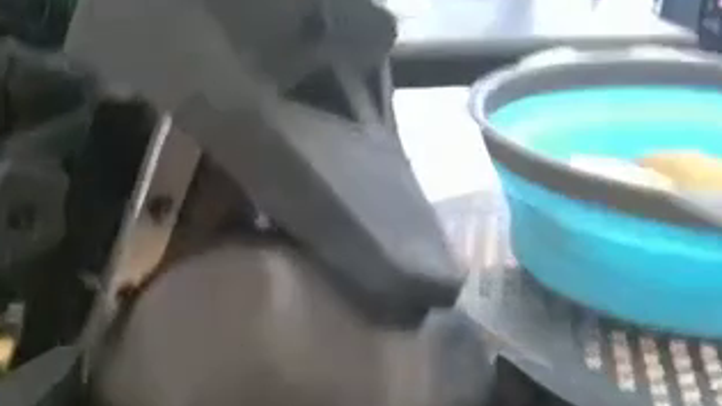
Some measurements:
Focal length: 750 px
What's the distance to the surface at column 613, row 145 from the camera position? Answer: That's 0.459m.
distance from the surface at column 613, row 145 to the surface at column 214, row 375? Answer: Estimated: 0.414m.
In terms of depth, which comes first from the camera: the surface at column 322, row 99 or the surface at column 214, row 375? Answer: The surface at column 214, row 375 is nearer the lens.
The surface at column 466, row 216 or the surface at column 409, row 267, which one's closer? Answer: Going with the surface at column 409, row 267.
Does the surface at column 230, row 326 lie farther from the camera than the surface at column 695, row 122? Write 1 for yes and 0 for no. Answer: 0
